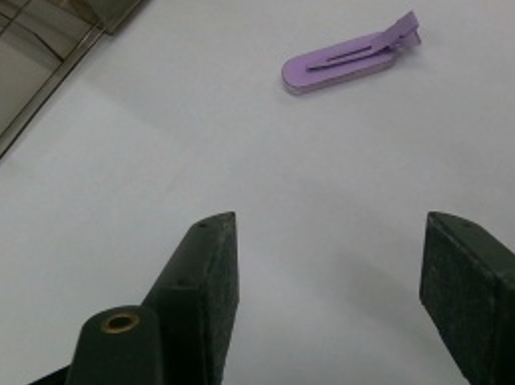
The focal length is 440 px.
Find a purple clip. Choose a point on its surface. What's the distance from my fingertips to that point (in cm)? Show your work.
Where the fingertips would meet: pixel (331, 248), depth ≈ 11.2 cm
Purple clip: pixel (364, 56), depth ≈ 16.3 cm
Forward = object depth − fingertip depth = 16.3 − 11.2 = 5.1 cm
Right of the fingertips ≈ 1.7 cm
Down from the fingertips ≈ -6.9 cm
Distance = √(forward² + right² + down²) = √(5.1² + 1.7² + (-6.9)²) = 8.7 cm
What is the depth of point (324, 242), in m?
0.146
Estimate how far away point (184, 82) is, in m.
0.178
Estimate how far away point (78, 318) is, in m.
0.151
